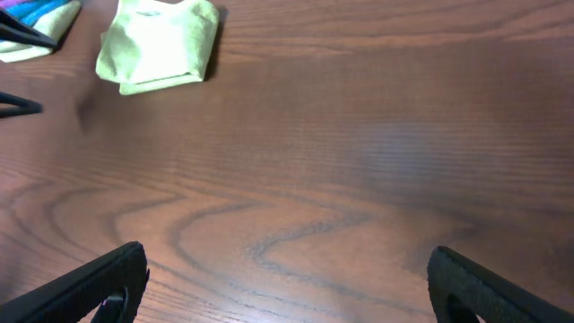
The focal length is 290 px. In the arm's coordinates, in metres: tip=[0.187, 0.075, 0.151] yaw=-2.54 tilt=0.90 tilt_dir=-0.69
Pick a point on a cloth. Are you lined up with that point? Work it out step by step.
Cloth: pixel (158, 37)
Where the gripper would land if it went straight down: (349, 282)
Error right in the picture: about -0.212 m
Error up in the picture: about 0.290 m
Picture right, in the arm's axes = (cos(yaw), sin(yaw)) = (cos(-2.54), sin(-2.54)) = (-0.824, -0.566)
Picture up, in the arm's axes = (-sin(yaw), cos(yaw)) = (0.566, -0.824)
Move = error right * picture right + error up * picture up = -0.212 * (-0.824, -0.566) + 0.290 * (0.566, -0.824) = (0.339, -0.119) m
Goal = tip + move = (0.187, 0.075) + (0.339, -0.119) = (0.526, -0.044) m
Distance to move = sqrt(0.339^2 + (-0.119)^2) = 0.359 m
Lined up (within 0.02 m)? 0.359 >= 0.02, so no
